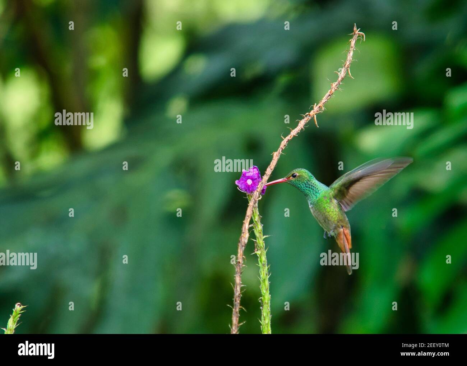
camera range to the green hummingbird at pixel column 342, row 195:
66.7 centimeters.
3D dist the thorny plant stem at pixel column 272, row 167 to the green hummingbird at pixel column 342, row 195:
20.1 centimeters.
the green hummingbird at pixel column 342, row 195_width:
9.2 centimeters.
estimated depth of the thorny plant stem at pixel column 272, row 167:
48.0 centimeters.
